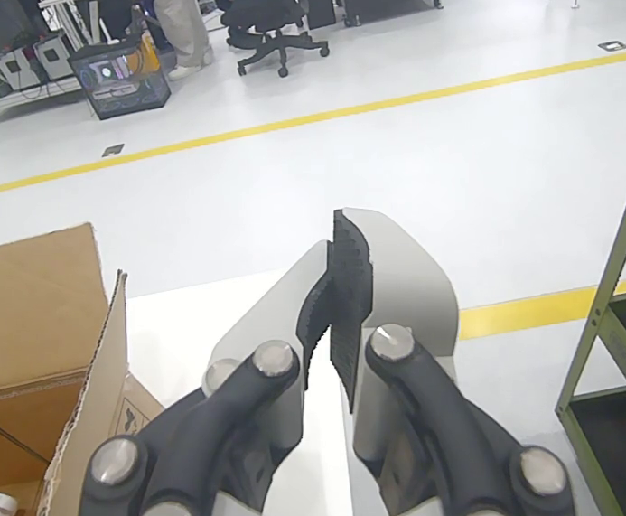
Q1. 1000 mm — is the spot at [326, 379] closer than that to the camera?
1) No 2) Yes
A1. 2

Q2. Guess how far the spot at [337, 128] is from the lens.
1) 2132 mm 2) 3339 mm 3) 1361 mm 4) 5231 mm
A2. 1

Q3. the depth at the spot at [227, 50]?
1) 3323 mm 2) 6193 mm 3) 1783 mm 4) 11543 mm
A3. 1

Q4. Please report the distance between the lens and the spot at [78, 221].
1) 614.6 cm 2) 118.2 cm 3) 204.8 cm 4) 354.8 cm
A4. 3

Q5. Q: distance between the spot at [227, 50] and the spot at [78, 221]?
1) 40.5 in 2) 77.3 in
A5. 2

